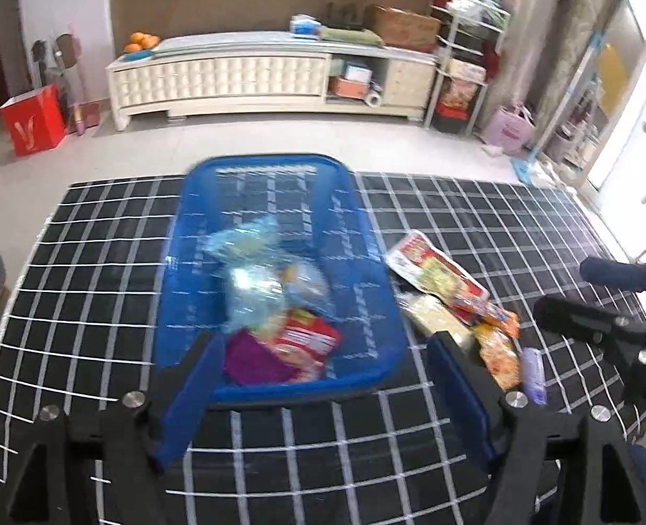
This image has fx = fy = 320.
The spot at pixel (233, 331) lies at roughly 12.7 inches from the camera.
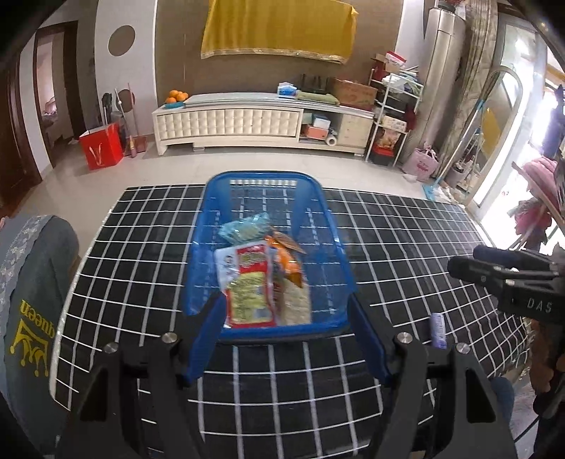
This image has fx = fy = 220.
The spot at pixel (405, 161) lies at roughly 66.5 inches from the camera.
